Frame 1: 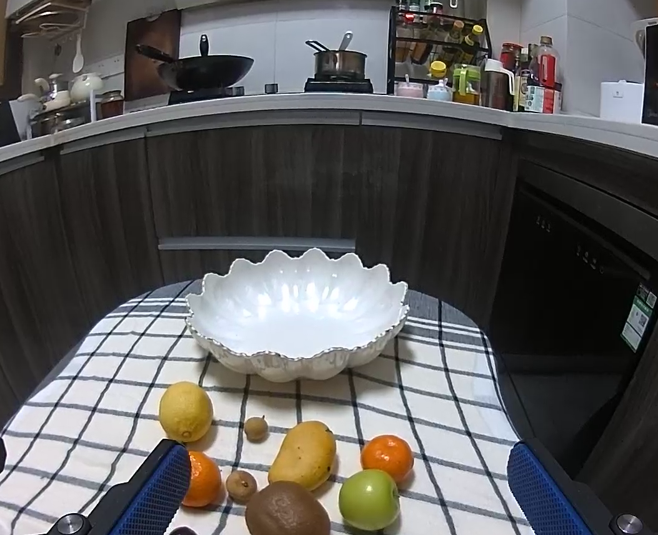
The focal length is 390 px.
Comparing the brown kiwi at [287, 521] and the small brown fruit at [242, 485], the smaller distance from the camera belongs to the brown kiwi.
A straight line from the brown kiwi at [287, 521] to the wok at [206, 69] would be 121.0cm long.
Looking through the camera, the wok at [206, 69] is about 105.4cm away.
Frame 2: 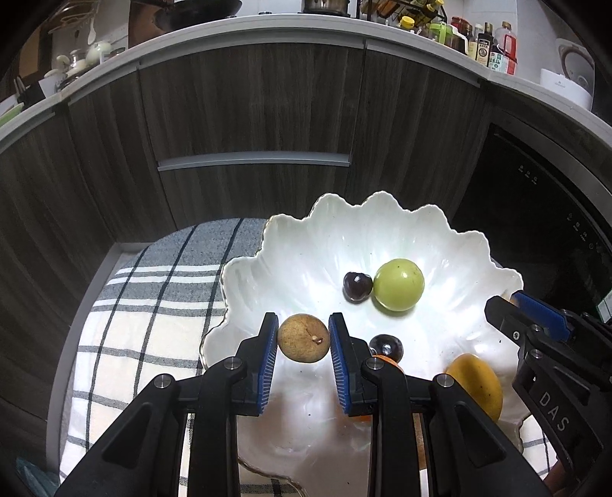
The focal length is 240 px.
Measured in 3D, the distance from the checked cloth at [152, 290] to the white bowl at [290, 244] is 16.5cm.
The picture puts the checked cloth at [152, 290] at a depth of 22.5cm.
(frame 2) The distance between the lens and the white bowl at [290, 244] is 21.0cm.
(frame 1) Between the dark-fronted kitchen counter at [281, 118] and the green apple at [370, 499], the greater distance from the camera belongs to the dark-fronted kitchen counter.
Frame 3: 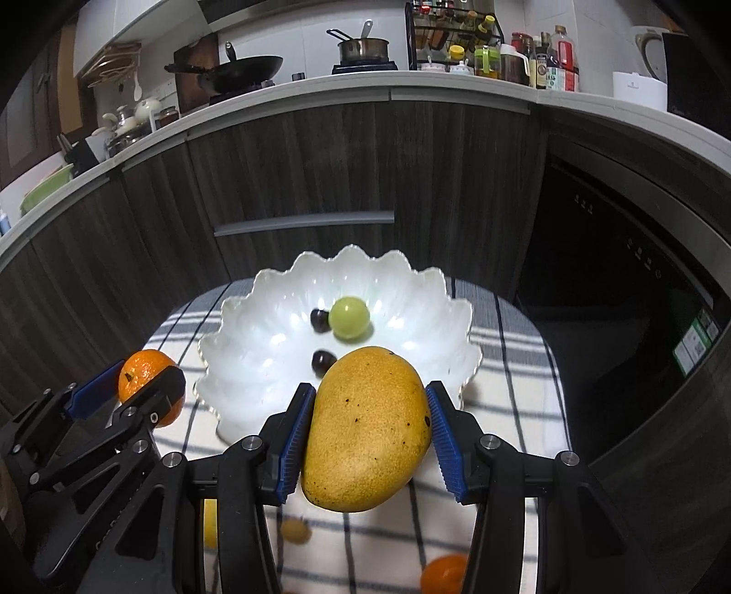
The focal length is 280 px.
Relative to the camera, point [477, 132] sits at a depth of 55.4cm.
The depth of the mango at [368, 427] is 8.8cm.
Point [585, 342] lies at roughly 46.4cm from the camera.
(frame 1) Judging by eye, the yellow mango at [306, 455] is 28.6cm from the camera.
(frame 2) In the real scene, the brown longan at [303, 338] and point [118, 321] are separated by 22.2cm, point to point.
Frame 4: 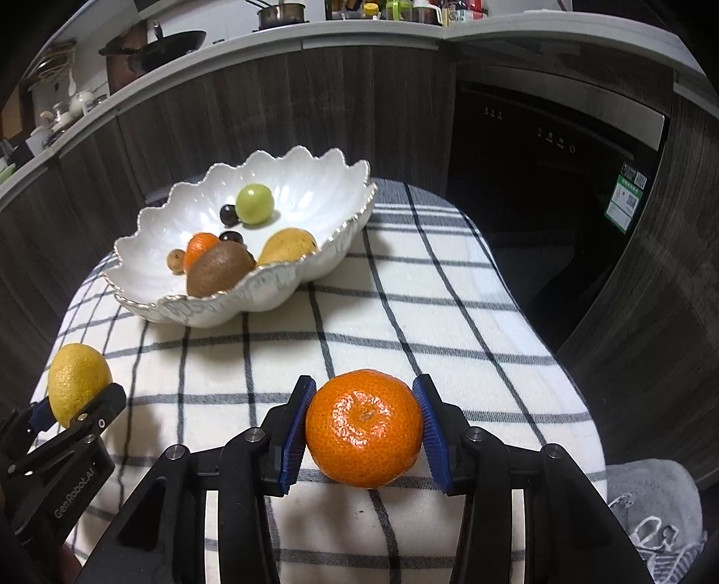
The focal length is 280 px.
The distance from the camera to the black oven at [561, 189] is 32.9cm.
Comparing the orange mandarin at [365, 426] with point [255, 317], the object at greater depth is point [255, 317].
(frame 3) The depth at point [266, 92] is 49.4cm.
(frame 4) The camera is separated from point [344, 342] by 20.0cm.
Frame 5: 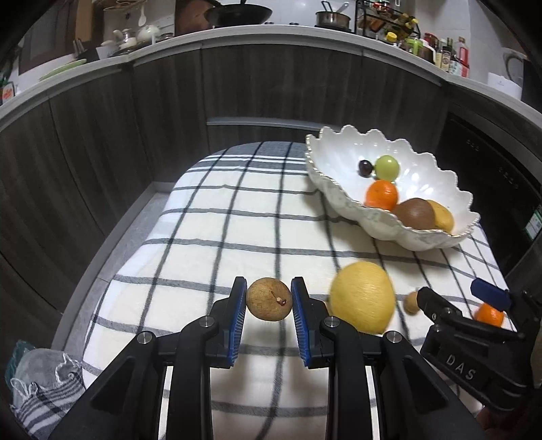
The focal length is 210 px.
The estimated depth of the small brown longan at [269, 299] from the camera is 10.3cm.
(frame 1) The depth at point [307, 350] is 47.6cm.
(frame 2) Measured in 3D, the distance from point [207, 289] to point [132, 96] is 64.5cm.
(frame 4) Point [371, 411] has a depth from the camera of 8.9cm.
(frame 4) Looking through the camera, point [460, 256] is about 26.2cm away.
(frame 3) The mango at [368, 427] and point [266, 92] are 75.1cm apart.
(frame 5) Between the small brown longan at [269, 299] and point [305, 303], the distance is 2.1cm.
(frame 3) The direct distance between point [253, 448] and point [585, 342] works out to 62.6cm.
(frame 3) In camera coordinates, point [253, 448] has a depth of 7.2cm.
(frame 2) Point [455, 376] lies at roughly 14.1cm from the camera.
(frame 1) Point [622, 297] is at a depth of 43.1cm.
